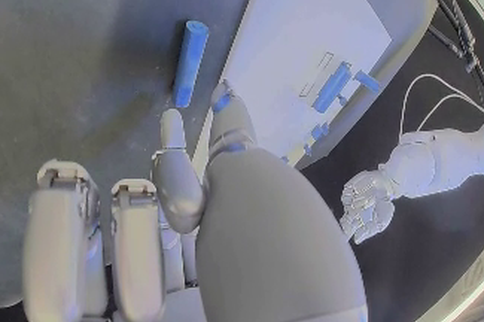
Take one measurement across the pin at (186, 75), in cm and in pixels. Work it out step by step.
Real size ≈ 5.1 cm
Endpoints: (181, 108), (197, 22)
Size in the image = sqrt((197 - 181)^2 + (108 - 22)^2) = 87 px
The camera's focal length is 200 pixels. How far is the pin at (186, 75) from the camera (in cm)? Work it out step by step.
Distance = focal length * real size / size in the image = 200 * 5.1 / 87 = 11.7 cm
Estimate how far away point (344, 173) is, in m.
0.824
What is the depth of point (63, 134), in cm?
11.5
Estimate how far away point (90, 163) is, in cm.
14.8
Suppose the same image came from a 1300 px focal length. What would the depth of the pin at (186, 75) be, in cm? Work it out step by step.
Distance = focal length * real size / size in the image = 1300 * 5.1 / 87 = 76.2 cm
